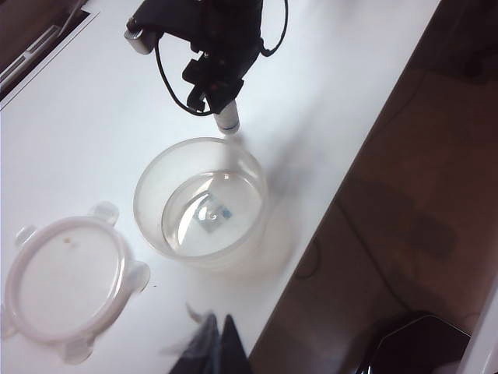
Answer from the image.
What's the horizontal offset of the lid at column 73, row 276 from the tool tip in this view?
Left: 8.9 in
In the direction the gripper is pointing, how far off is the lid at column 73, row 276?
10.9 in
